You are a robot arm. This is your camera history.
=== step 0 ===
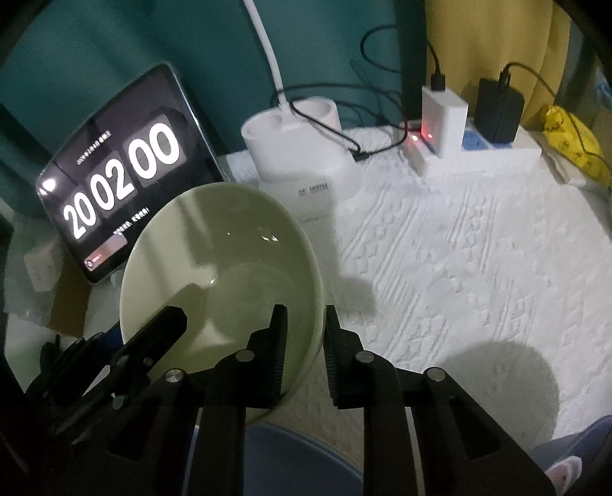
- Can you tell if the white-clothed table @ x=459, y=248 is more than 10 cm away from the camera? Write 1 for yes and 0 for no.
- 1
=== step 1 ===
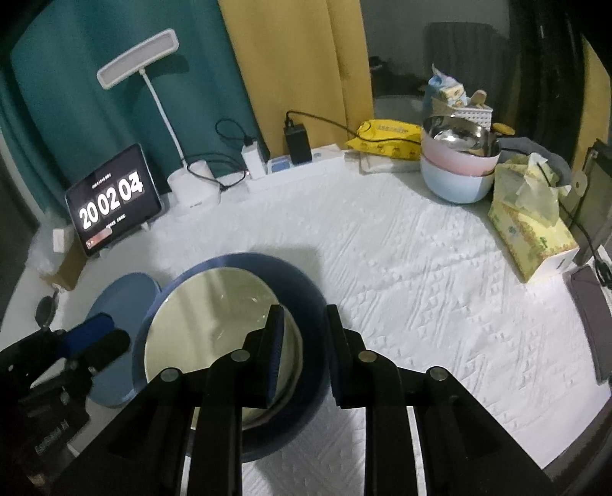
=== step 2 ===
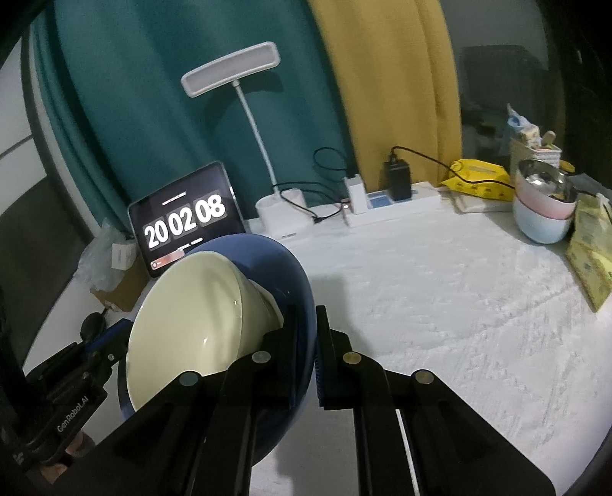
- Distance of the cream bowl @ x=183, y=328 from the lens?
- Roughly 16.0 cm.
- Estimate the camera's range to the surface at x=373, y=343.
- Roughly 23.6 cm.
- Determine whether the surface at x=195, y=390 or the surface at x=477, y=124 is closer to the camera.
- The surface at x=195, y=390.
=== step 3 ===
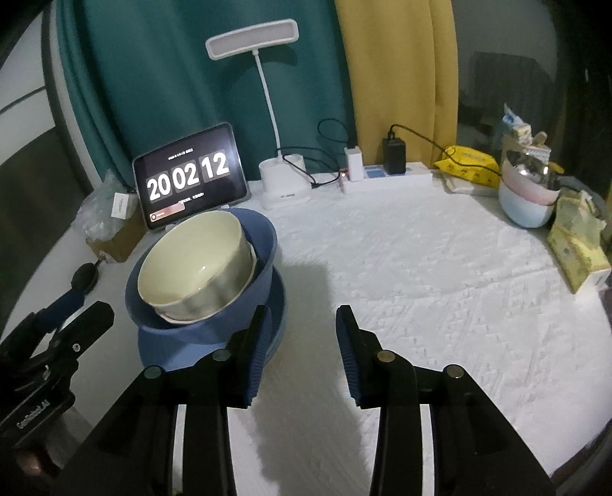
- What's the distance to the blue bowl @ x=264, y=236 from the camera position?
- Roughly 21.9 cm.
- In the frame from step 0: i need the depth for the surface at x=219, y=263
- Roughly 15.3 cm.
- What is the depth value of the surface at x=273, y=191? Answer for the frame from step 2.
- Roughly 46.3 cm.
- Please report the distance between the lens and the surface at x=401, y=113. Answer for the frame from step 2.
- Roughly 32.8 cm.
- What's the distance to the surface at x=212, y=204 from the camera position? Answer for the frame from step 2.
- Roughly 43.8 cm.
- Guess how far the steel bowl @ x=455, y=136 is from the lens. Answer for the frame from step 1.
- Roughly 25.7 cm.
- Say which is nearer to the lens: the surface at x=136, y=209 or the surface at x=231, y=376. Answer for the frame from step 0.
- The surface at x=231, y=376.
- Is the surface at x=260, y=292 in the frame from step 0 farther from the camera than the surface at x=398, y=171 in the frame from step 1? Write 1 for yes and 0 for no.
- 0
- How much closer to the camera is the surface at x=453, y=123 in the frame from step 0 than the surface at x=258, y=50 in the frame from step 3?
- 16.1 cm.
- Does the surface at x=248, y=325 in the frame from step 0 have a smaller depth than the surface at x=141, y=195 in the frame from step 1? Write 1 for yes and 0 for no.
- 1
